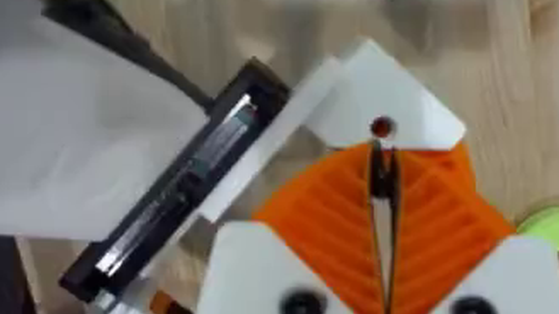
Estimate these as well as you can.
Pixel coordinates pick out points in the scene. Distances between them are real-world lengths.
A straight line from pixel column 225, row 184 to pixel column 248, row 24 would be 20.4 cm long.
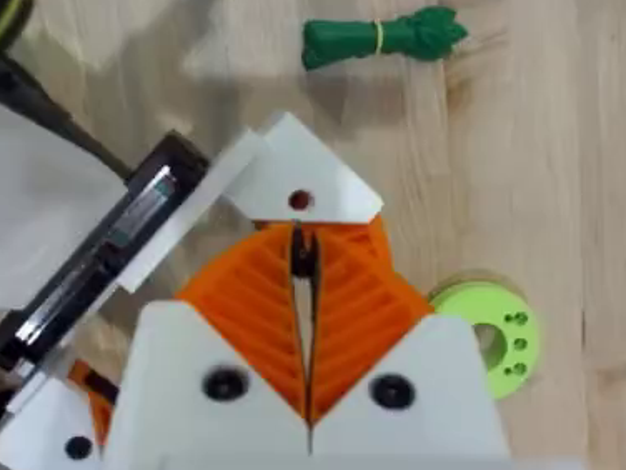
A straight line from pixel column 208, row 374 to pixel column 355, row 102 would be 29.3 cm long.
